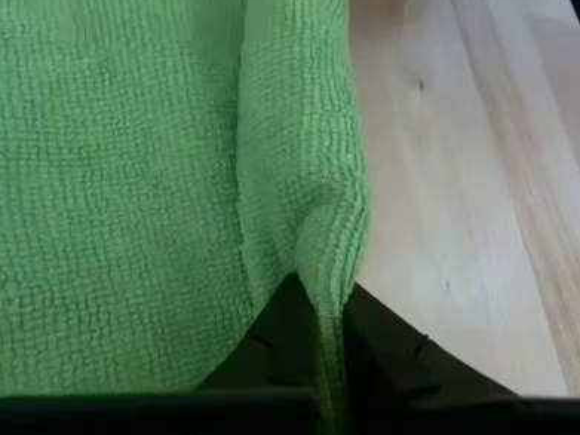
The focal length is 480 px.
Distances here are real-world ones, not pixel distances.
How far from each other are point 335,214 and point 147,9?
0.083 m

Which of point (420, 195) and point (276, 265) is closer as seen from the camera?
point (276, 265)

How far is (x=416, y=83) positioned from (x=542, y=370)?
4.24 inches

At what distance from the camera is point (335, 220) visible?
0.340ft

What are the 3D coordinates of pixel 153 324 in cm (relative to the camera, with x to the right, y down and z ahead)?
(-3.1, 2.4, 10.8)

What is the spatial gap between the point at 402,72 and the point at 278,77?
0.076 m

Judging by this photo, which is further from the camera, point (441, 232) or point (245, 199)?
point (441, 232)

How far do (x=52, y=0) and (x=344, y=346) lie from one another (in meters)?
0.115

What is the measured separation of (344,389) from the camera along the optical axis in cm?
8.1

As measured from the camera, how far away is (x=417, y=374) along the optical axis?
0.063m

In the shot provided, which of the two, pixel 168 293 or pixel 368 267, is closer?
pixel 168 293

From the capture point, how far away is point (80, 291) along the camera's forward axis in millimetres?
104

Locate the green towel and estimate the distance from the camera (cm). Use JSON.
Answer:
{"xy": [328, 279], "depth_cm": 9.5}

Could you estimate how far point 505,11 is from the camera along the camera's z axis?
225 millimetres

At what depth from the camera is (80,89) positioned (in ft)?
0.390

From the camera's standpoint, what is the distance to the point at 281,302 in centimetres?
8.8

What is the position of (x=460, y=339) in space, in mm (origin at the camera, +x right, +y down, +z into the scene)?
(52, 37, 147)

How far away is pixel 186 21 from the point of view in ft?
0.457
